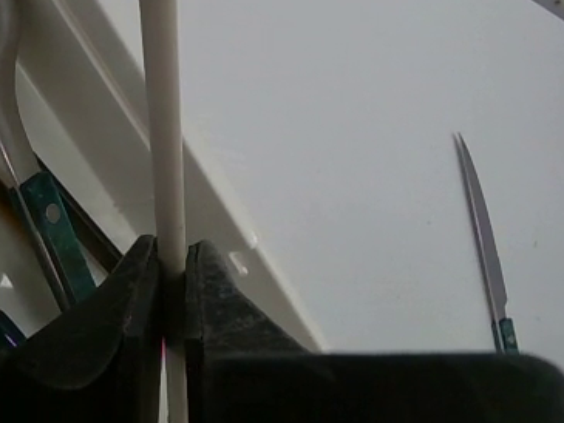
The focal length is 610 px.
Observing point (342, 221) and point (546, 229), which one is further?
point (546, 229)

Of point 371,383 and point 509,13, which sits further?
point 509,13

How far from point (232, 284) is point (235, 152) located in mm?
160

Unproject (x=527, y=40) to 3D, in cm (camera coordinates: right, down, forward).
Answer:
(18.3, -12.9, 47.4)

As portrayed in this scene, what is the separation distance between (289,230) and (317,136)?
0.169ft

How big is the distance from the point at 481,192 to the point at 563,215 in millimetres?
117

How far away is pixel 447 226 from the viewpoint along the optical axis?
14.71 inches

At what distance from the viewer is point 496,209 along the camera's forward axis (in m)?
0.415

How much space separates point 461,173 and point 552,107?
151 millimetres

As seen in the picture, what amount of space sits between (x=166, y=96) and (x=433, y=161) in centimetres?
28.9

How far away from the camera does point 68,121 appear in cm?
19.6

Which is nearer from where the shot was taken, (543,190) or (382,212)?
(382,212)

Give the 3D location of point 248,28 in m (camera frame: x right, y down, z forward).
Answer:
(-0.016, -0.085, 0.277)

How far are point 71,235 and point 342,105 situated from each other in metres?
0.178

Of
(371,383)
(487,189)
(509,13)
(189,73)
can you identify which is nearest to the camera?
(371,383)

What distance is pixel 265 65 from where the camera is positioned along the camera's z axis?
282 millimetres

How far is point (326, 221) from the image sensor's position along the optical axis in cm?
30.2

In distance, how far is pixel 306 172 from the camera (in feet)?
0.968

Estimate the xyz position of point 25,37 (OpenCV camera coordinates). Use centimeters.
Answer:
(-8.1, -5.5, 18.1)

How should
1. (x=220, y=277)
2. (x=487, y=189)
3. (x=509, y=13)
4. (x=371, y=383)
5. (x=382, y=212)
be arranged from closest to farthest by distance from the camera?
(x=371, y=383)
(x=220, y=277)
(x=382, y=212)
(x=487, y=189)
(x=509, y=13)

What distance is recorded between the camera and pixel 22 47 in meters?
0.186

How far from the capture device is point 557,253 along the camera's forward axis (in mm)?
468

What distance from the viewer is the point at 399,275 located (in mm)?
337
